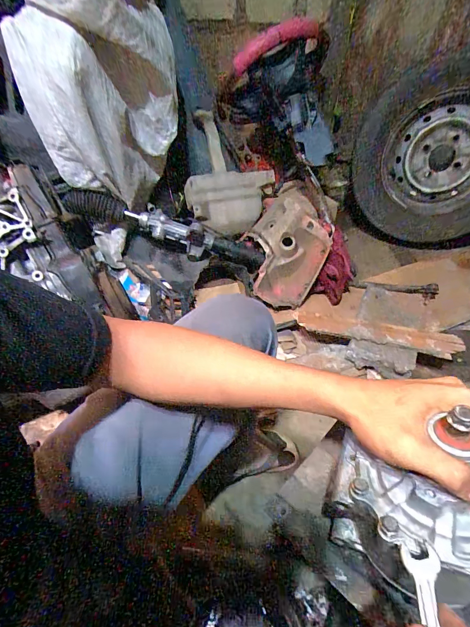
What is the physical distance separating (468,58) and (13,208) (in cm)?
117.7

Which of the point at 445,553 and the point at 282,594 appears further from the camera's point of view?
the point at 282,594

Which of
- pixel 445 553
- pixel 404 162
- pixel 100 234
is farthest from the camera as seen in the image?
pixel 404 162

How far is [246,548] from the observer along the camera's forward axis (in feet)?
2.019

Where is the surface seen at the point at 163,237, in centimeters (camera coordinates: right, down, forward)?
(-22.8, -23.4, 100.5)

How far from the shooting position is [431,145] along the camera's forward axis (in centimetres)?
106.6

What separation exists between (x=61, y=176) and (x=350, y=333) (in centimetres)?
89.2

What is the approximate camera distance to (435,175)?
1.116 m

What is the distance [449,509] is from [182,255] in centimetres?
94.6

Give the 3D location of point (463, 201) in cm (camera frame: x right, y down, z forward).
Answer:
(75.9, -36.7, 110.7)

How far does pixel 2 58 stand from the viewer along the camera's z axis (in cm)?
72.0

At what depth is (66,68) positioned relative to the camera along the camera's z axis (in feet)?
2.321

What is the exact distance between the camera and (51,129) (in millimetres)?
796

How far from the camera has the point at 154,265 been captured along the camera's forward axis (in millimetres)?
1066

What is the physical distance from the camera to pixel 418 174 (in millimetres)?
1126

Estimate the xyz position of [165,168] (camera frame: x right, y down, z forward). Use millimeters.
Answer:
(-219, -444, 1011)

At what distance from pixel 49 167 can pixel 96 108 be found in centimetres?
21.7

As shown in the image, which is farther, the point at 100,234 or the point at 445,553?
the point at 100,234

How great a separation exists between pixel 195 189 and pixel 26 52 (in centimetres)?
47.1

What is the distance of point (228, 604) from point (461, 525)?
1.870 ft

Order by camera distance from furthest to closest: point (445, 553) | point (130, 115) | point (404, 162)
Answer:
1. point (404, 162)
2. point (130, 115)
3. point (445, 553)

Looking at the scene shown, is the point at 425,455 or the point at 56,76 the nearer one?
the point at 425,455

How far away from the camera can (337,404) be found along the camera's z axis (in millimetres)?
268
